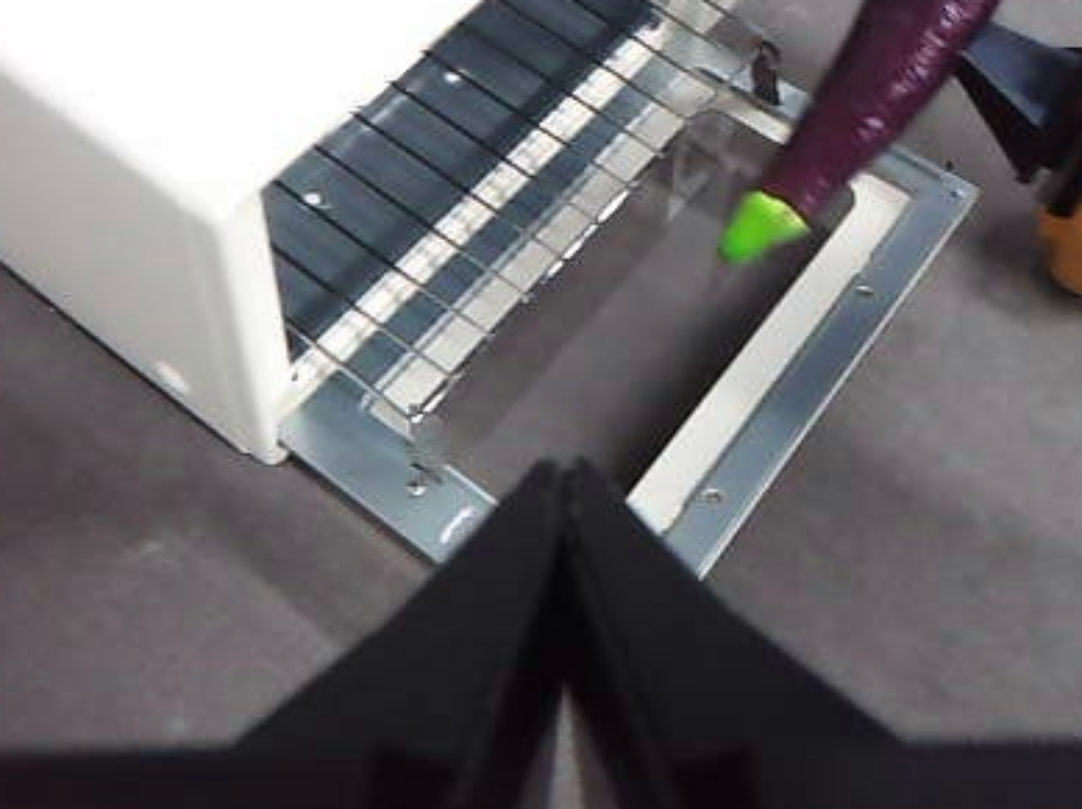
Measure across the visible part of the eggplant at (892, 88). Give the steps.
Physical size ≈ 3.6 cm
Edge pixels: (839, 56), (922, 107)
Size in the image = √((922 − 839)² + (107 − 56)²) = 97 px
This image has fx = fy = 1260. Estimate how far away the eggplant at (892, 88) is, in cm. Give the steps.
Depth = focal length × physical size / size in the image = 1260 × 3.6 / 97 = 46.8 cm
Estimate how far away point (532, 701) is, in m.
0.102
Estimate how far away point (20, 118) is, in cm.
39.0
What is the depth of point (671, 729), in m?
0.079
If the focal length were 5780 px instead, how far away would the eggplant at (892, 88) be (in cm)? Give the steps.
Depth = focal length × physical size / size in the image = 5780 × 3.6 / 97 = 214.5 cm
